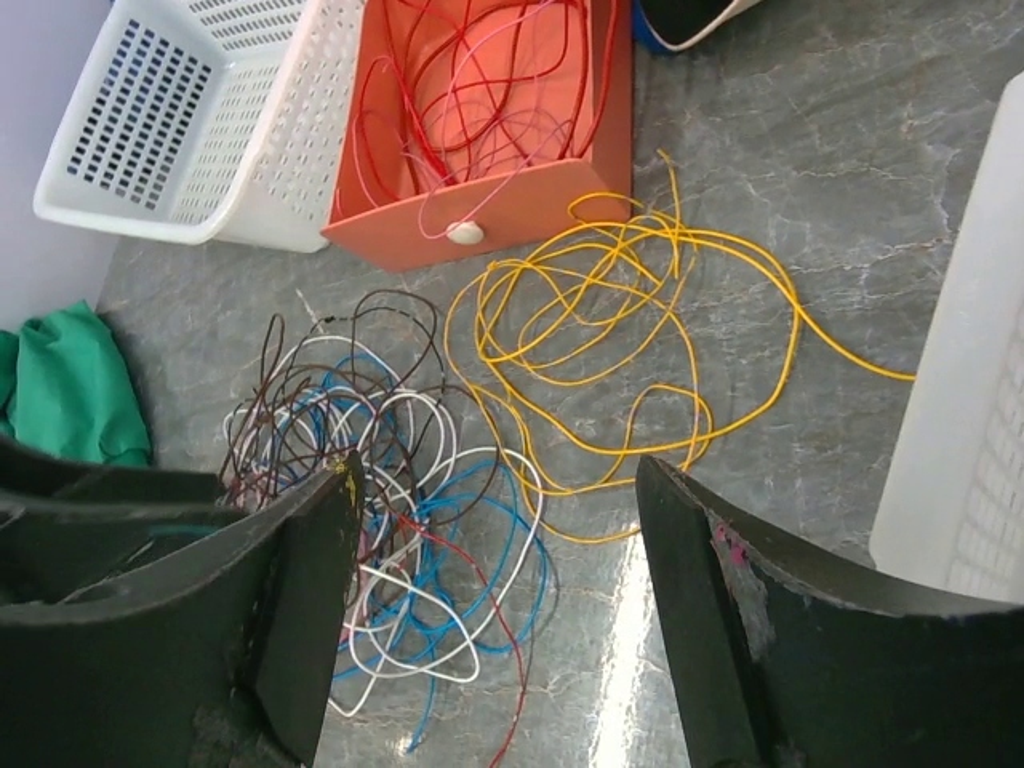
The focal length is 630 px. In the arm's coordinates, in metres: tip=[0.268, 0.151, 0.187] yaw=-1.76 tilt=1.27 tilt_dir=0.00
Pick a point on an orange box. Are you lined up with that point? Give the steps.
Orange box: at (375, 224)
Spot straight below the gripper: (702, 539)
Error right in the picture: about -0.155 m
Error up in the picture: about 0.188 m
Picture right, in the arm's axes = (cos(yaw), sin(yaw)) = (cos(-1.76), sin(-1.76)) = (-0.188, -0.982)
Picture up, in the arm's axes = (-sin(yaw), cos(yaw)) = (0.982, -0.188)
Move = error right * picture right + error up * picture up = -0.155 * (-0.188, -0.982) + 0.188 * (0.982, -0.188) = (0.214, 0.117) m
New position = tip + move = (0.268, 0.151) + (0.214, 0.117) = (0.482, 0.268) m
Length of the move = sqrt(0.214^2 + 0.117^2) = 0.244 m
Lined up (within 0.02 m)? 0.244 >= 0.02, so no
